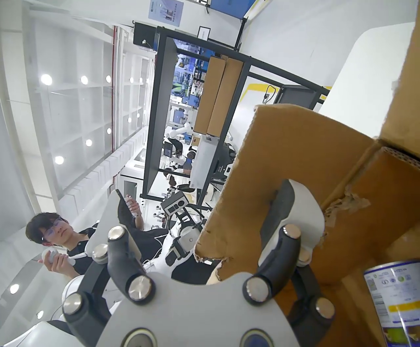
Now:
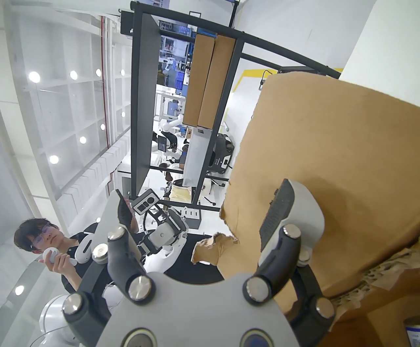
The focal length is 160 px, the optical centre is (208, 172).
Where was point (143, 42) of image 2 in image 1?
[165, 61]
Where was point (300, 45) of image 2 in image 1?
[302, 63]
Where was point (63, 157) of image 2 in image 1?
[68, 158]
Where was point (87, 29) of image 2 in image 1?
[100, 36]
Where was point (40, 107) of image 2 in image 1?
[50, 109]
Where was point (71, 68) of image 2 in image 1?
[82, 73]
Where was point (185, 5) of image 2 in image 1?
[196, 20]
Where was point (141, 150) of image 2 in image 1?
[153, 154]
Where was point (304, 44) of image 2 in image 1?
[305, 63]
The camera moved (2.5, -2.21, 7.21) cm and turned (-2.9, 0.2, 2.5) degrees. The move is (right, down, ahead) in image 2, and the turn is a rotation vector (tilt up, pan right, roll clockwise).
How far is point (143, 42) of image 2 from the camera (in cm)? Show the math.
Same point in image 1: (165, 61)
Lens distortion: too large to triangulate
Depth by eye ≈ 49.8 cm
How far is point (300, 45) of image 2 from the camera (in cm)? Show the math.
Same point in image 1: (302, 63)
Lens distortion: too large to triangulate
Depth by eye ≈ 126.7 cm
